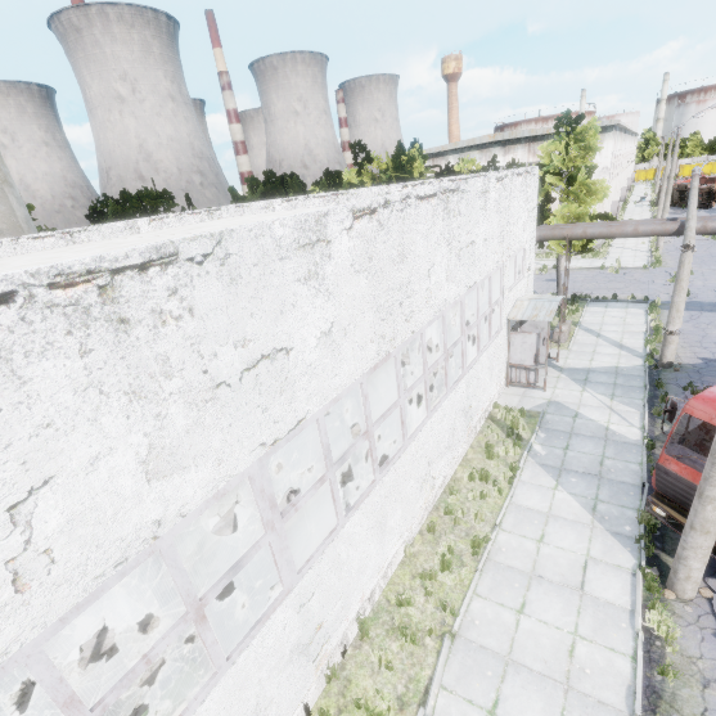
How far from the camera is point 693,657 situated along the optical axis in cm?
690

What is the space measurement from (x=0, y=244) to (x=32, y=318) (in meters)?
19.1

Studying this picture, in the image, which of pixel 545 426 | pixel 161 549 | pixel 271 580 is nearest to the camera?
pixel 161 549

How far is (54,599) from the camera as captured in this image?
3.52 meters

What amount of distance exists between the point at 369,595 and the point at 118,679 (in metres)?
5.39

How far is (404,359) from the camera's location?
67.0 feet

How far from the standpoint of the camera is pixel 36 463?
3.34 metres

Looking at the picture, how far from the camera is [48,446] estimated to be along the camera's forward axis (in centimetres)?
340

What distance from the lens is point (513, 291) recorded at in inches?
630

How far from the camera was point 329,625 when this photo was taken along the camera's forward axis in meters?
7.28

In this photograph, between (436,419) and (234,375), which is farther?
(436,419)

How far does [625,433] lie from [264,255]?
1299cm

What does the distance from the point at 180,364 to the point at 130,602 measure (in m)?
8.48

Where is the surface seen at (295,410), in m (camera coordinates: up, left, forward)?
(-0.77, 0.90, 5.90)

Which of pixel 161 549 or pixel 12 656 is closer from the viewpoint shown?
pixel 12 656

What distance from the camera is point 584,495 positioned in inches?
423

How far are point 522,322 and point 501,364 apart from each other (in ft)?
10.6

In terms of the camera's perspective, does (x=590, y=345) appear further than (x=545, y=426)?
Yes

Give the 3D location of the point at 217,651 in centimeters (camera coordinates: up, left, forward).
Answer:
(-377, 179, 516)

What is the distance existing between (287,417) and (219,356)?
148 cm

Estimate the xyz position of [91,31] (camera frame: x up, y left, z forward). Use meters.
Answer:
(61.85, 50.43, 82.71)

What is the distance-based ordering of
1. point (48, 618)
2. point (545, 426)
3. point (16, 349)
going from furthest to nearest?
point (545, 426), point (48, 618), point (16, 349)

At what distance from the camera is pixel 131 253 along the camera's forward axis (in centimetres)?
383
